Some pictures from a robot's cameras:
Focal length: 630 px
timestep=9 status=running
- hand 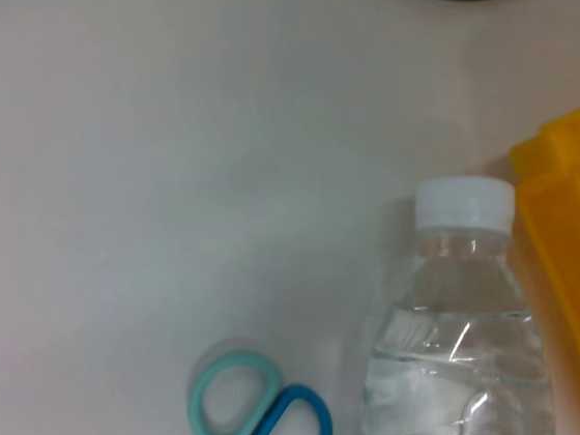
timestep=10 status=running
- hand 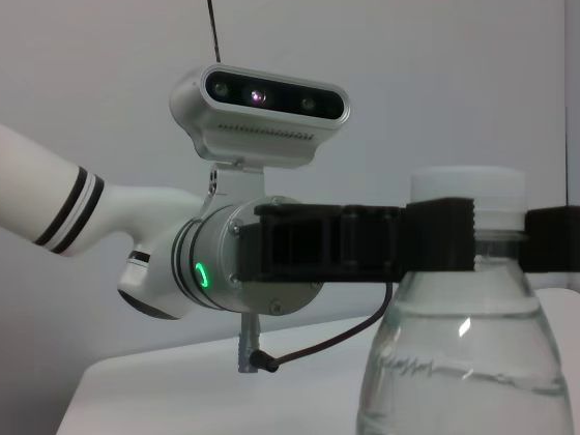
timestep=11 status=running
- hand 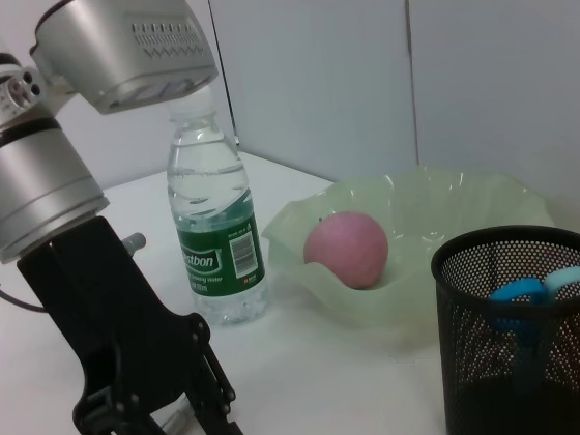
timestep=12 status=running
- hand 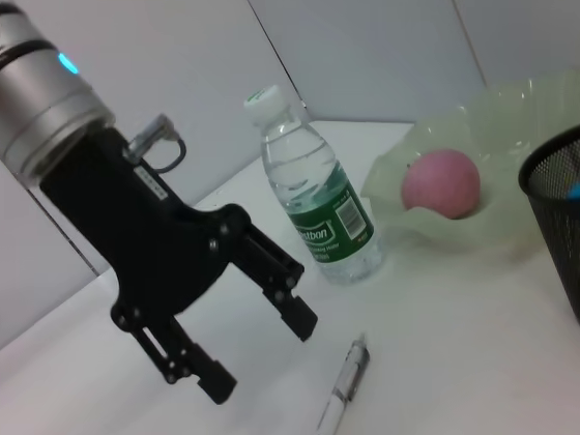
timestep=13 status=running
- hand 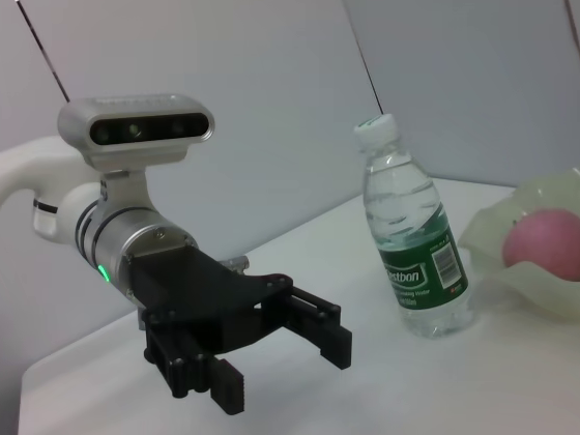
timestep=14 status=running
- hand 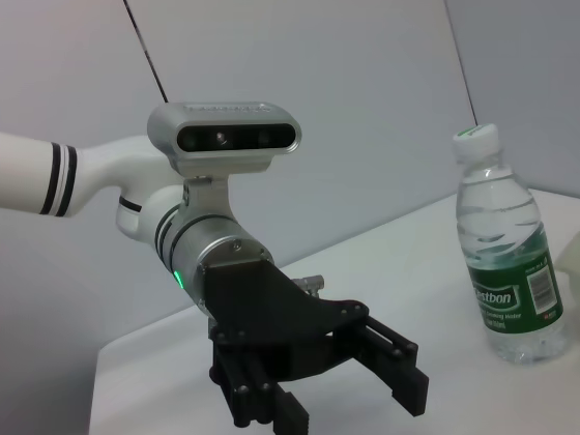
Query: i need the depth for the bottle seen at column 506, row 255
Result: 0.437m
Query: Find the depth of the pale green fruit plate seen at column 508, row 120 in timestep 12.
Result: 0.579m
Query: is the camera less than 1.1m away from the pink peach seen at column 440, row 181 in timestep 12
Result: Yep
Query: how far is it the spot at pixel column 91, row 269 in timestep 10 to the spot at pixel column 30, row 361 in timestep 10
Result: 0.129m
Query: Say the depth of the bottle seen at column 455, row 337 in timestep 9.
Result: 0.186m
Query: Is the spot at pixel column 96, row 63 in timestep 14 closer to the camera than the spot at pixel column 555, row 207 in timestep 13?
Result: Nope
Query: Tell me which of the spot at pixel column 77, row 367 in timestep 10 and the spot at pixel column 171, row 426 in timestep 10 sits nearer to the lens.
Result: The spot at pixel column 171, row 426 in timestep 10
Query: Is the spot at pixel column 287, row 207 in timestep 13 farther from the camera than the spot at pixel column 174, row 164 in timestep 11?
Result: Yep
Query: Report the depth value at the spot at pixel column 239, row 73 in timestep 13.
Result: 0.861m
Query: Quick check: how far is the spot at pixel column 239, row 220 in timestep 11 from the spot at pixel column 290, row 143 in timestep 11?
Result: 0.377m
